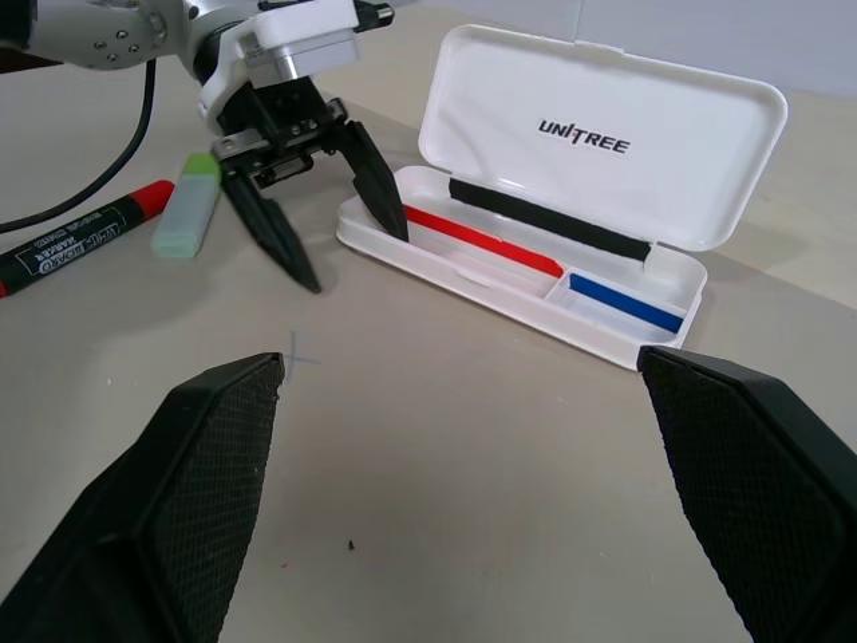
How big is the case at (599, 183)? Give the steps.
Real size ≈ 20.0 cm
Opposite edges: (427, 108), (726, 239)
Apparent size = √((726 − 427)² + (239 − 108)²) = 326 px
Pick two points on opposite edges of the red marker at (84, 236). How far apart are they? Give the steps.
Real size ≈ 2.0 cm
Opposite edges: (76, 220), (91, 251)
Apparent size = √((91 − 76)² + (251 − 220)²) = 34 px
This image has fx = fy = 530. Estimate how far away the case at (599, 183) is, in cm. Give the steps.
Distance = focal length × real size ÷ apparent size = 530 × 20.0 ÷ 326 = 32.5 cm
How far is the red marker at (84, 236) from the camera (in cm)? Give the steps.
Distance = focal length × real size ÷ apparent size = 530 × 2.0 ÷ 34 = 31.2 cm
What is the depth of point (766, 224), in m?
0.346
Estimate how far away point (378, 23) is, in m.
0.254
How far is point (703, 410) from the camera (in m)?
0.081
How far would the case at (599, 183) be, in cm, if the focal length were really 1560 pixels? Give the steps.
Distance = focal length × real size ÷ apparent size = 1560 × 20.0 ÷ 326 = 95.7 cm
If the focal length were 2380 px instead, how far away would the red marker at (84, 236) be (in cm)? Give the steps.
Distance = focal length × real size ÷ apparent size = 2380 × 2.0 ÷ 34 = 140.0 cm
